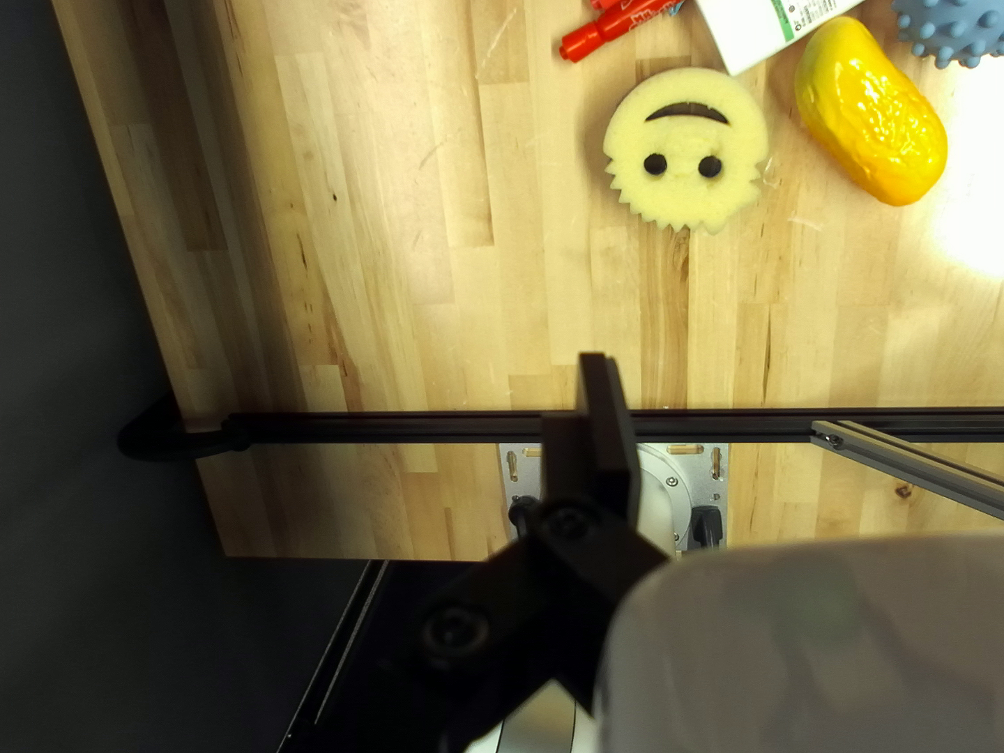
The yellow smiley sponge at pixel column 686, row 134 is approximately 9.6 centimetres in width.
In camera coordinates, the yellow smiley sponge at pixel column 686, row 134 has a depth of 46.6 centimetres.
